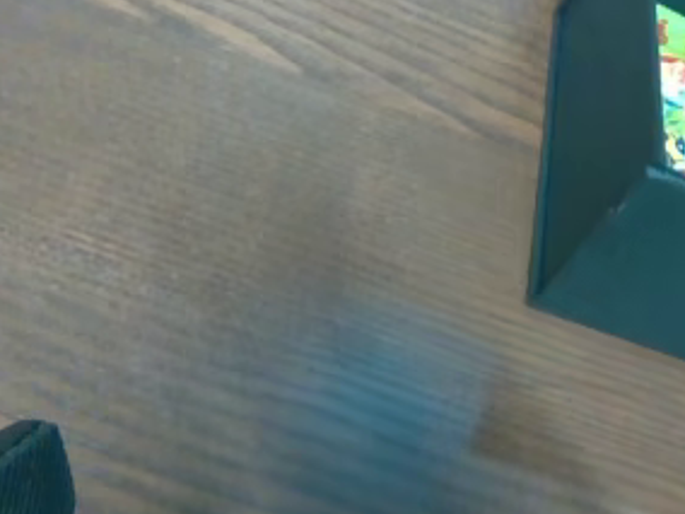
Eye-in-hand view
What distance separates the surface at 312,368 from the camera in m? That's 0.236 meters.
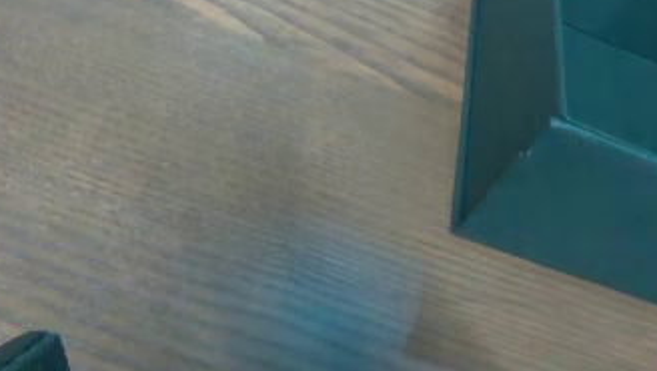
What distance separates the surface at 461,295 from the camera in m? That's 0.256 meters.
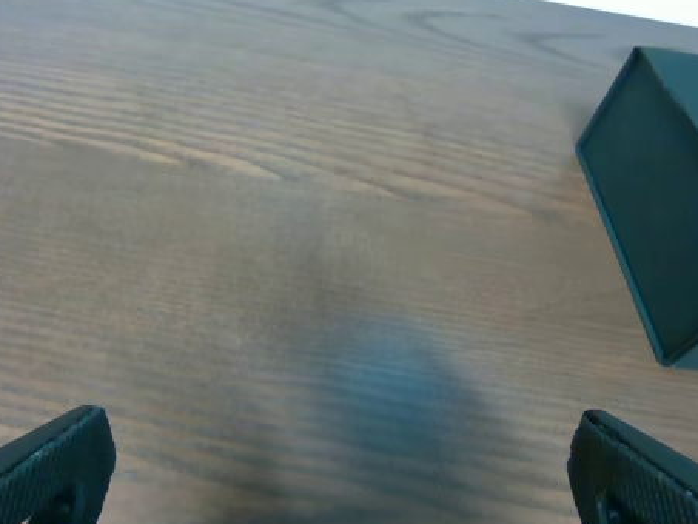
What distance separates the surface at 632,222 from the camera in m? That's 0.296 meters.
